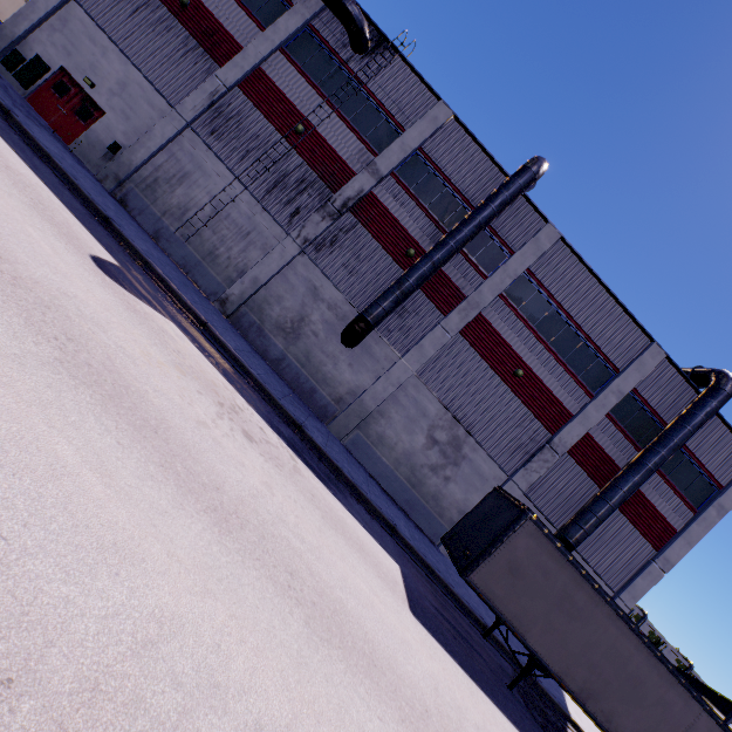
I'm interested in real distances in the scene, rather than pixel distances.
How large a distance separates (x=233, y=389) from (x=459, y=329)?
11507mm

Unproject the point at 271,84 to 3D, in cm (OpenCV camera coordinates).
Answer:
(-460, -1362, 1818)

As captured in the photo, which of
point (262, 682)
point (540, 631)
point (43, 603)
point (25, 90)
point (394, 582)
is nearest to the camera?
point (43, 603)

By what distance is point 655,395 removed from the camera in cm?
1908

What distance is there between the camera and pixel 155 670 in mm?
3041

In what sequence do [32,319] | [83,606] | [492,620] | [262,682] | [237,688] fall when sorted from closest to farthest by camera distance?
[83,606]
[237,688]
[262,682]
[32,319]
[492,620]

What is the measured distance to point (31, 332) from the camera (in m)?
5.07

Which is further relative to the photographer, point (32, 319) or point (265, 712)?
point (32, 319)

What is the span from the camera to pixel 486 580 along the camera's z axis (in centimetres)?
1096

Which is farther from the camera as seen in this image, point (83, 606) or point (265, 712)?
point (265, 712)

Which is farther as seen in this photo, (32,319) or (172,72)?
(172,72)

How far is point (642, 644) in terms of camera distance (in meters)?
11.0

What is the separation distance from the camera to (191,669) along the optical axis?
331 cm

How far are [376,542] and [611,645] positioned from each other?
24.6ft

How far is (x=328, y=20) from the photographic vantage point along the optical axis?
18379 millimetres

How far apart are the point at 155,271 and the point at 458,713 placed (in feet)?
48.9

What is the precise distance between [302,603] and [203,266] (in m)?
16.4

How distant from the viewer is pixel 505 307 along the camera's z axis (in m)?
18.7

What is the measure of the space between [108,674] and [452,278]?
18251 millimetres

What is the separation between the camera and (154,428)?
5.80 meters

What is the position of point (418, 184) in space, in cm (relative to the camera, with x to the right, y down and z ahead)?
(261, -900, 1866)

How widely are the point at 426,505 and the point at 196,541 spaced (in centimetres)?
1541

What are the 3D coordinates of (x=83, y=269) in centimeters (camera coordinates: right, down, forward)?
(-631, -215, 833)
